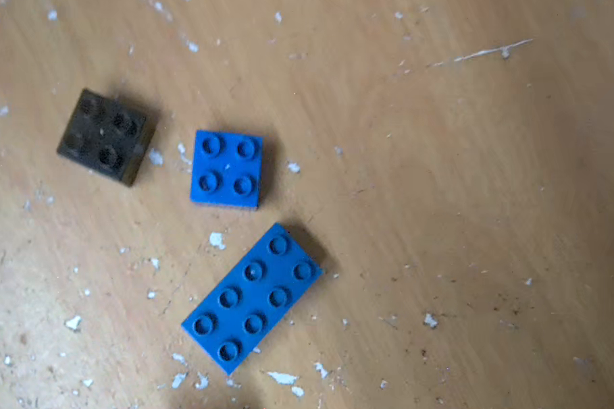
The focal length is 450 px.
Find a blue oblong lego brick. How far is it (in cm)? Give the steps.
Position in the image: (275, 274)
Endpoints: (204, 349), (300, 247)
Size in the image = sqrt((300 - 204)^2 + (349 - 247)^2) = 140 px
True size ≈ 6.2 cm
Distance from the camera = focal length * true size / size in the image = 450 * 6.2 / 140 = 19.9 cm
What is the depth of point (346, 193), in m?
0.233
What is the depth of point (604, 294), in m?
0.241
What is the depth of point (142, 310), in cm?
22.5
